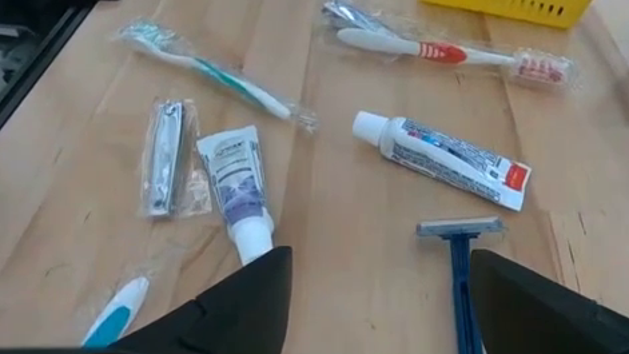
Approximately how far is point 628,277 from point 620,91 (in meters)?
0.144

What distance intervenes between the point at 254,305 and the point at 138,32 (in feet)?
1.044

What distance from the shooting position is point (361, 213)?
9.13 inches

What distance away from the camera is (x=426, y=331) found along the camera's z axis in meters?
0.188

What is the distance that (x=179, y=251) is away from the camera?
0.226 m

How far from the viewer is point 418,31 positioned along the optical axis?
13.17 inches

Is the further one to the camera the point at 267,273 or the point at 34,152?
the point at 34,152

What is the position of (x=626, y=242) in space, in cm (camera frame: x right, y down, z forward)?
(15.9, 3.3, 20.5)

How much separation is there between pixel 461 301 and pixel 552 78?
0.175 meters

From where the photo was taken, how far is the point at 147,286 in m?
0.212

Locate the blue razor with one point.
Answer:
(462, 297)

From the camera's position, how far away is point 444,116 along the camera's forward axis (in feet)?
0.896

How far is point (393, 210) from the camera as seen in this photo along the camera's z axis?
231mm

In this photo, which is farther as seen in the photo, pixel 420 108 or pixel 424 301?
pixel 420 108

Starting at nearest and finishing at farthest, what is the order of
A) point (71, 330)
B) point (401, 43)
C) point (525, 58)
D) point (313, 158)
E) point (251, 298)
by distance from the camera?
point (251, 298)
point (71, 330)
point (313, 158)
point (525, 58)
point (401, 43)

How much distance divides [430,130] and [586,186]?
0.304 ft

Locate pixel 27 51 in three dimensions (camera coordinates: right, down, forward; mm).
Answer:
(-222, -97, 357)

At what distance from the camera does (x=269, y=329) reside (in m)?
0.085
